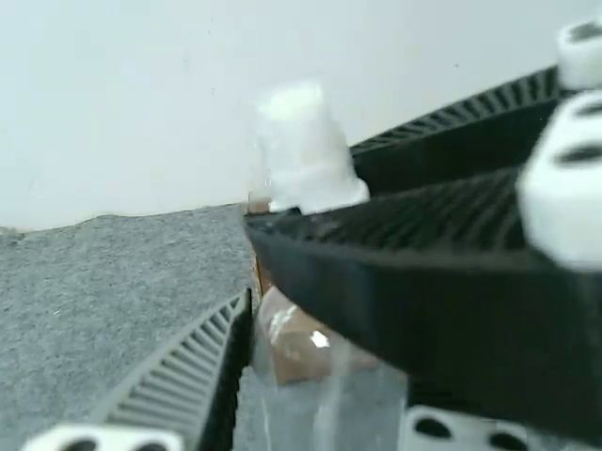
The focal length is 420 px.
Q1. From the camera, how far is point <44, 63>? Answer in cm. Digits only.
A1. 48.2

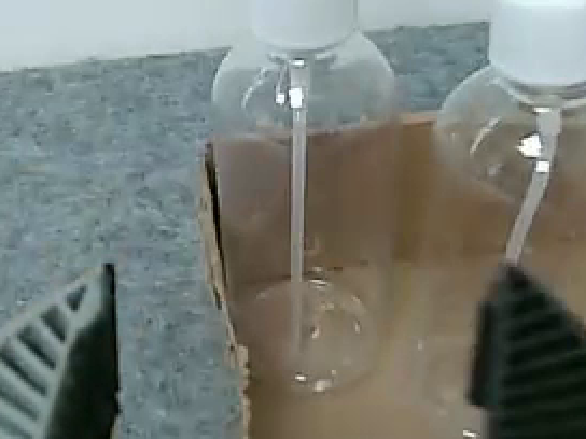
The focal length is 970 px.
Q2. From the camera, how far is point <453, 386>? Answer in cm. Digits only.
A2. 31.9

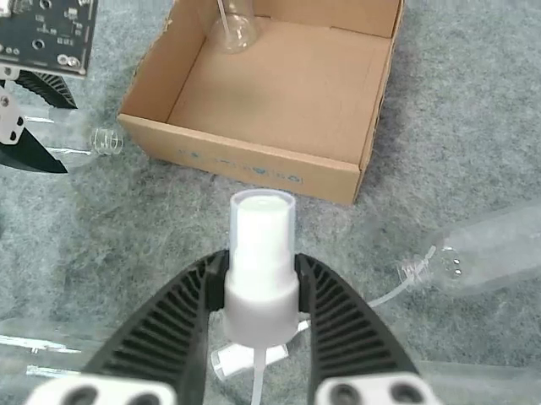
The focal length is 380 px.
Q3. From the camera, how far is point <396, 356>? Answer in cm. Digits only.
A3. 8.7

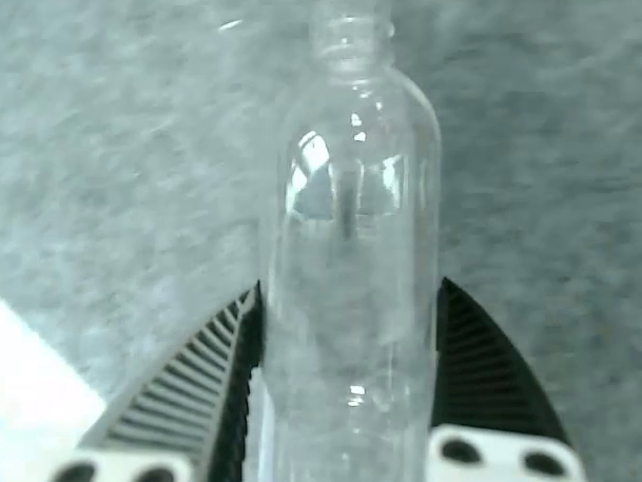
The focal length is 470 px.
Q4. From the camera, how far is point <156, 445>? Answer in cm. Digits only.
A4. 8.2

